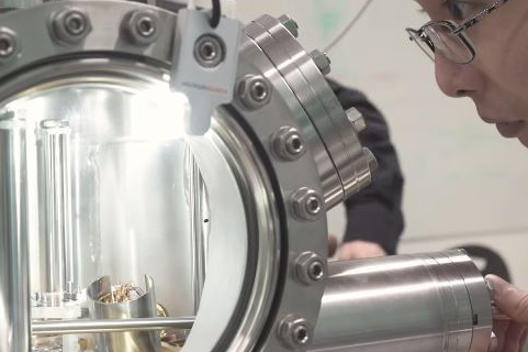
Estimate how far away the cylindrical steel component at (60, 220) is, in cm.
51.5
